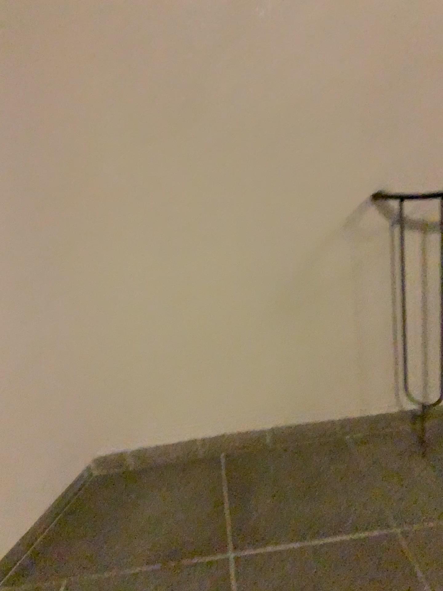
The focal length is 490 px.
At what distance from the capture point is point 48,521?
1833 millimetres

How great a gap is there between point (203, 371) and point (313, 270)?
0.63 meters

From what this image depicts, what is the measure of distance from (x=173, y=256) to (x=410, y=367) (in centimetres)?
113

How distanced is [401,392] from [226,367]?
2.57 feet

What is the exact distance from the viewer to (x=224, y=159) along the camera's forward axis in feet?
6.03

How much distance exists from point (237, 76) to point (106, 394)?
1369mm

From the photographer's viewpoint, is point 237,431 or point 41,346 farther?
point 237,431

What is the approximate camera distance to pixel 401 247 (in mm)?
1964

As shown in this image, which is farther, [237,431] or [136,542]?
[237,431]

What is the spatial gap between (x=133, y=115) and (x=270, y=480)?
146cm

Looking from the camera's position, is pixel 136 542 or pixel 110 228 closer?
pixel 136 542

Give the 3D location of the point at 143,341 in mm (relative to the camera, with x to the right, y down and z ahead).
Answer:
(-320, 218, 2033)

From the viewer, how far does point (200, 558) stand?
1585 millimetres

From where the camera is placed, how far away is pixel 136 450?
2.16m

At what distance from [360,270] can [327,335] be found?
0.30 meters

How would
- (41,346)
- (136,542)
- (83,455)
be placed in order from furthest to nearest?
1. (83,455)
2. (41,346)
3. (136,542)

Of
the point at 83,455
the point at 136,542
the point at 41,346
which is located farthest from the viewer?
the point at 83,455

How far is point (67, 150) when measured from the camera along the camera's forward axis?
5.89 feet

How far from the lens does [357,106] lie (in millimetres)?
1800

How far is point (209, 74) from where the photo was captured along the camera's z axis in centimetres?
175

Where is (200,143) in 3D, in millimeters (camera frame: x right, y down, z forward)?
(-73, -539, 1815)

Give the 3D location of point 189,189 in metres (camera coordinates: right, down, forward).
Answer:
(-0.12, -0.38, 1.86)

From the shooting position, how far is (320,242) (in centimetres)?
194
